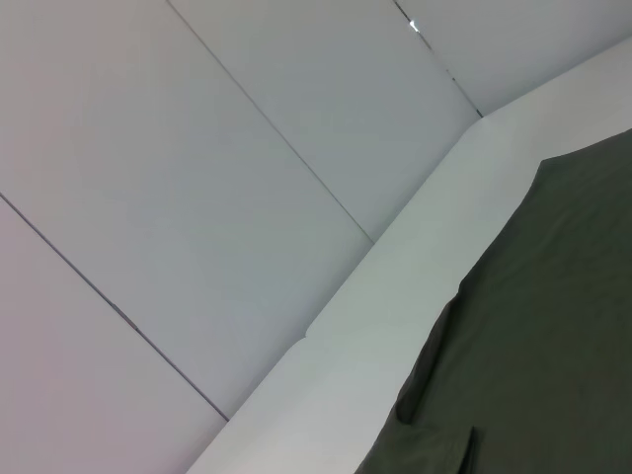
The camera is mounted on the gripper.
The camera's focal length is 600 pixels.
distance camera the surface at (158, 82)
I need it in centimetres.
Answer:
Approx. 88.6 cm
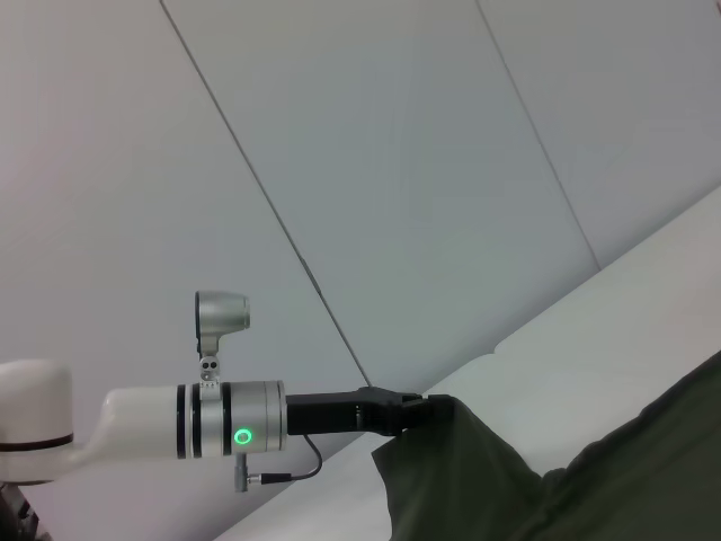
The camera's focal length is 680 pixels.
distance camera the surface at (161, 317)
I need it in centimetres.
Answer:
Approx. 79.9 cm
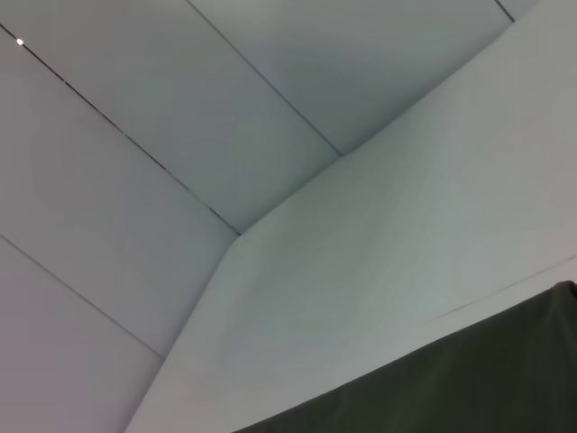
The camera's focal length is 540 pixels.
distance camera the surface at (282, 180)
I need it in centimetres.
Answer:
Approx. 120.4 cm
